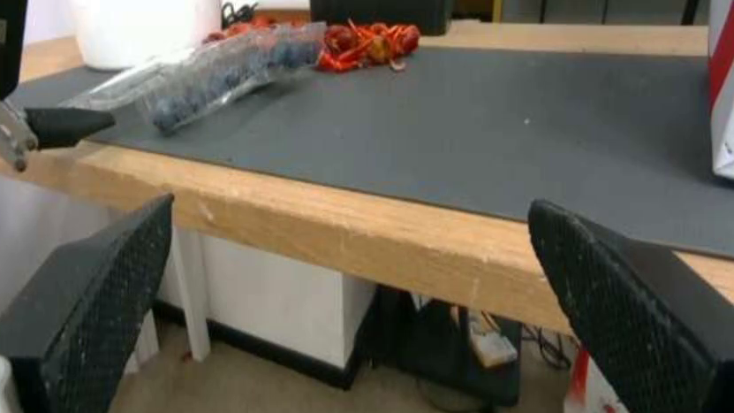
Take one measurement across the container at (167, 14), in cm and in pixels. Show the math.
Physical size ≈ 18.3 cm
Opposite edges: (75, 21), (220, 11)
Size in the image = √((220 - 75)² + (21 - 11)²) = 145 px
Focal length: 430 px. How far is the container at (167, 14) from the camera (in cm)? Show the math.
Depth = focal length × physical size / size in the image = 430 × 18.3 / 145 = 54.3 cm
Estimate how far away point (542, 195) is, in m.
0.232
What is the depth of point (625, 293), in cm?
8.2
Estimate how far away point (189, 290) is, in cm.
125.9
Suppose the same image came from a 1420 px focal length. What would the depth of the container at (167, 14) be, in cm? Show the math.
Depth = focal length × physical size / size in the image = 1420 × 18.3 / 145 = 179.2 cm
